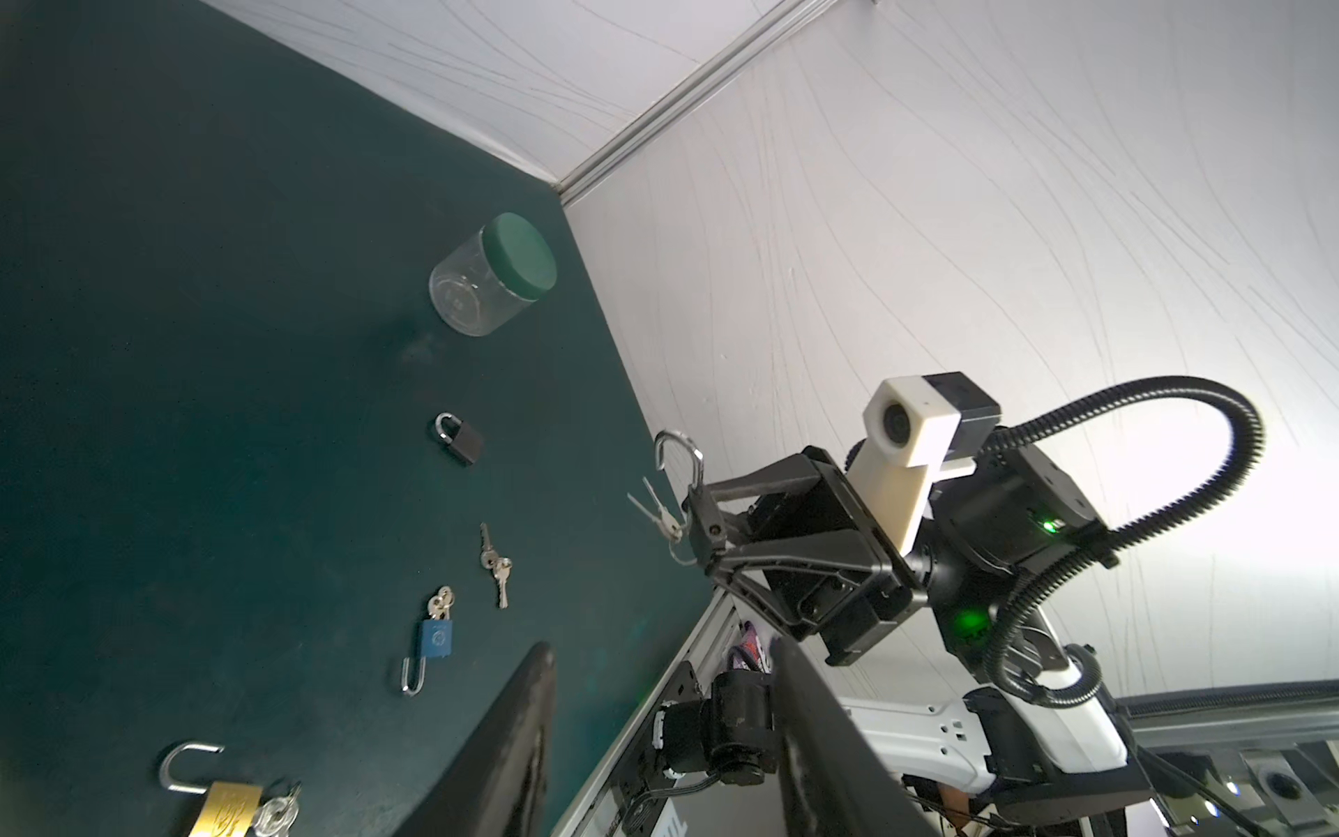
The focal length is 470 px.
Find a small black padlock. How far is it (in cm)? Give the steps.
Position in the image: (462, 440)
Edges: (437, 418), (480, 455)
Size in pixels = sqrt((480 - 437)^2 + (455 - 418)^2) = 57 px
Actual size: about 5.2 cm
Depth = focal length * actual size / size in pixels = 470 * 5.2 / 57 = 42.9 cm
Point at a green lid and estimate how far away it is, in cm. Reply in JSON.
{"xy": [518, 251], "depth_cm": 46.0}
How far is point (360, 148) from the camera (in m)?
0.489
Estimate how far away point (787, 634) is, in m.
0.242
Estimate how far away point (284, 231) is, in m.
0.386
